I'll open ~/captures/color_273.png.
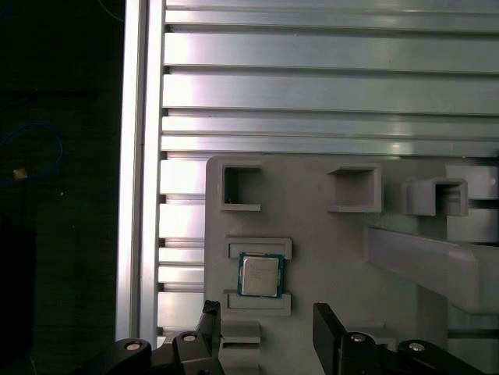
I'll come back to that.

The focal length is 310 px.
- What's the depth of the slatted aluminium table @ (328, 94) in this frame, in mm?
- I'd say 286 millimetres.
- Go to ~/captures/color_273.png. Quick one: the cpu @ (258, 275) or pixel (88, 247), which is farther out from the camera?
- Pixel (88, 247) is more distant.
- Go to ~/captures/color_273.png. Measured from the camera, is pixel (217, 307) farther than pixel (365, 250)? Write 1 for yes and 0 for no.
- 0
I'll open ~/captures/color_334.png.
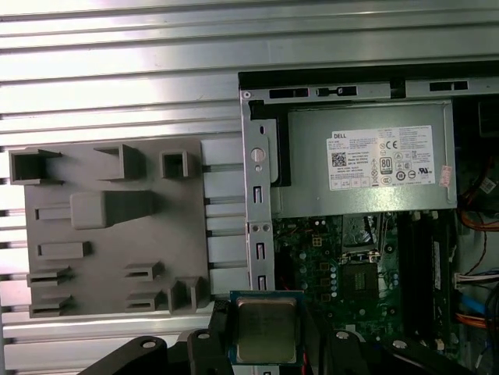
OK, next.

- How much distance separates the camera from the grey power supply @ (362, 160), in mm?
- The grey power supply @ (362, 160) sits about 222 millimetres away.
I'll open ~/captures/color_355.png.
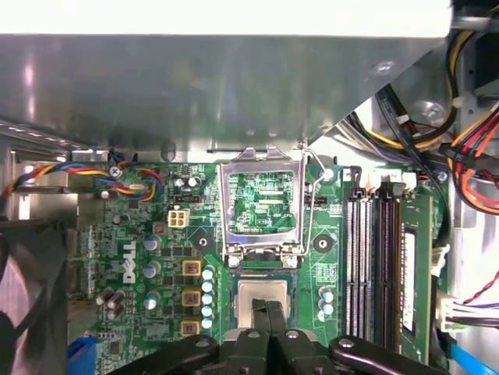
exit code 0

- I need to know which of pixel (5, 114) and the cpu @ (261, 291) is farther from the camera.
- It's the cpu @ (261, 291).
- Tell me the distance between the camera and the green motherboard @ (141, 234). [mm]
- 193 millimetres.
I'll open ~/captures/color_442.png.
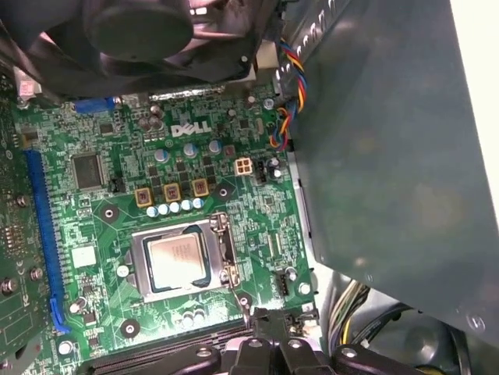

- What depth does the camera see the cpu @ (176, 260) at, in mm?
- Roughly 198 millimetres.
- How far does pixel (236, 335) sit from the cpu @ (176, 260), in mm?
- Roughly 65 millimetres.
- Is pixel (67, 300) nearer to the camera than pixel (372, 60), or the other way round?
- Pretty sure it's pixel (372, 60).
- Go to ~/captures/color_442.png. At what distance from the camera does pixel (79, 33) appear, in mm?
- Around 117 millimetres.
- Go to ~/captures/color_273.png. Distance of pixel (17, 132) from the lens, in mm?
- It's about 1132 millimetres away.
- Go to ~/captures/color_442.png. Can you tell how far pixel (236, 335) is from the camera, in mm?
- Looks like 205 millimetres.
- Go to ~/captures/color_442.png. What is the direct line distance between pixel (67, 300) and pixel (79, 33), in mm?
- Roughly 157 millimetres in a straight line.
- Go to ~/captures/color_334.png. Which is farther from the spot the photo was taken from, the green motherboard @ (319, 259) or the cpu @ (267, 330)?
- The green motherboard is farther.
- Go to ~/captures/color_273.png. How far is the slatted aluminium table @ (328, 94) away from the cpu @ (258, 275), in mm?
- 175 millimetres or so.
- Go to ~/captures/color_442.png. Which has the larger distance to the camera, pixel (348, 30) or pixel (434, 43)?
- pixel (348, 30)
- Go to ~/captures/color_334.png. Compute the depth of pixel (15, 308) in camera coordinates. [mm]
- About 381 millimetres.
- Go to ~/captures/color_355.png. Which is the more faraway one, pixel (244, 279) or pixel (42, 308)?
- It would be pixel (244, 279).
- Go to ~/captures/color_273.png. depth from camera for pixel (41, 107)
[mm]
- I'd estimate 1136 millimetres.
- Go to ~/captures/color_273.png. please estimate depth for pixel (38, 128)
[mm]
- 1134 millimetres or so.
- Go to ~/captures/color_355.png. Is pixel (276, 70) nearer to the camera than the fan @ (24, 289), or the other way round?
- Pixel (276, 70) is closer.
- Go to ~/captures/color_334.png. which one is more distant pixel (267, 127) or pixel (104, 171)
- Farther: pixel (104, 171)
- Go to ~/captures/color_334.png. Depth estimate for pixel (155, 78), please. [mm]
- I'd estimate 379 millimetres.
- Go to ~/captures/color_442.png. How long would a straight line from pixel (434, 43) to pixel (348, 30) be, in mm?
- Best guess: 51 millimetres.
